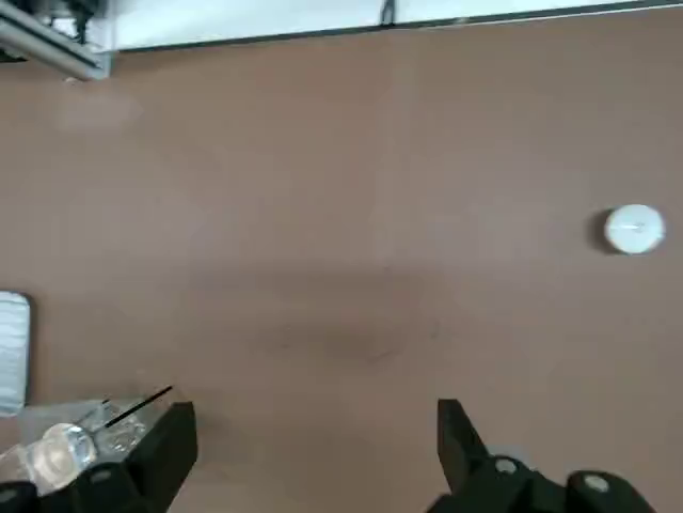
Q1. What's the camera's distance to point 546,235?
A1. Around 48.3 cm.

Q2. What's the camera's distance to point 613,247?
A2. Around 46.7 cm.

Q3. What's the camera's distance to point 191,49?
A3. Around 58.9 cm.

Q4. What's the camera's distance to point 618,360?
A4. Around 46.8 cm.

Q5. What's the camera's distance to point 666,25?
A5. Around 45.0 cm.

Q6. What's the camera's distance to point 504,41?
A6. Around 49.0 cm.

